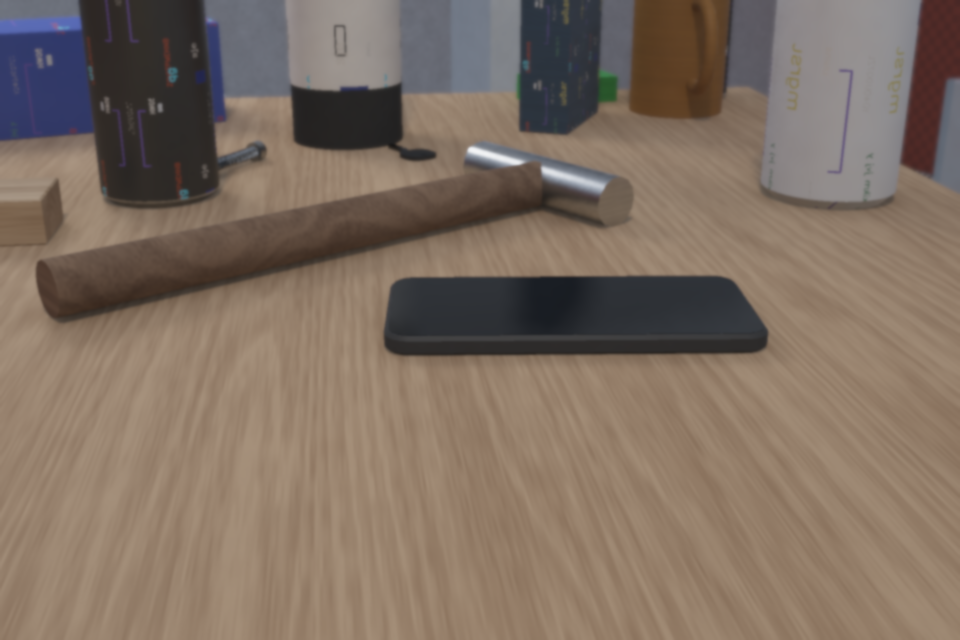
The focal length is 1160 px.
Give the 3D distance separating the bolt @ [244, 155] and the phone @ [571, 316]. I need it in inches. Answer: That's roughly 13.4 inches.
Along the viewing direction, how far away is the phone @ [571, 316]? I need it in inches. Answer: Estimated at 18.3 inches.
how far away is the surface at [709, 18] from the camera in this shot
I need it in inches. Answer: The camera is 32.3 inches from the surface at [709, 18].
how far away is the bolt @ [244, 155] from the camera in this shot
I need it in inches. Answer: Maybe 28.8 inches.
